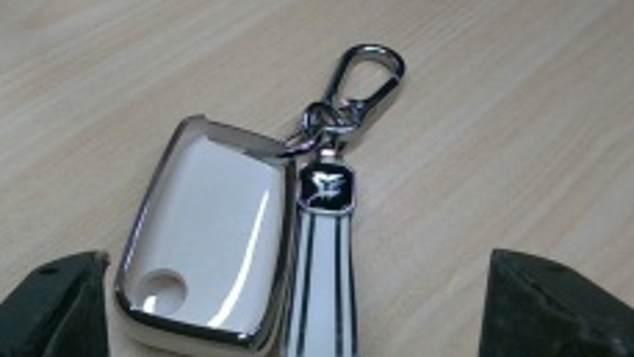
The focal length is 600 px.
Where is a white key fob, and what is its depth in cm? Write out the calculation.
Location: (206, 253)
Endpoints: (137, 219), (287, 266)
Apparent size = sqrt((287 - 137)^2 + (266 - 219)^2) = 157 px
True size: about 4.2 cm
Depth = focal length * true size / apparent size = 600 * 4.2 / 157 = 16.1 cm
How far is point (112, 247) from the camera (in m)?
0.167
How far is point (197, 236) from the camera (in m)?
0.156
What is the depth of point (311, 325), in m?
0.141
